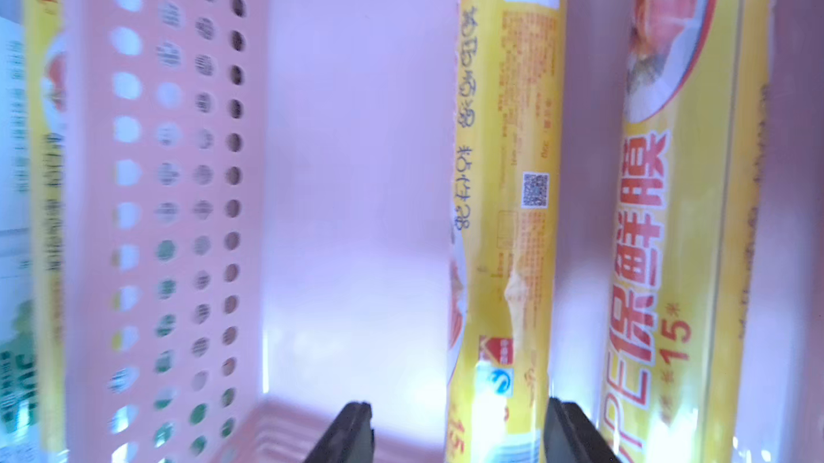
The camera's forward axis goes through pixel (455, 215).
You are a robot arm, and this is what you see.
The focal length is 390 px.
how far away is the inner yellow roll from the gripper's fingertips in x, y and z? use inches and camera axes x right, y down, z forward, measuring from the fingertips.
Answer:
(0.7, -2.5, 1.3)
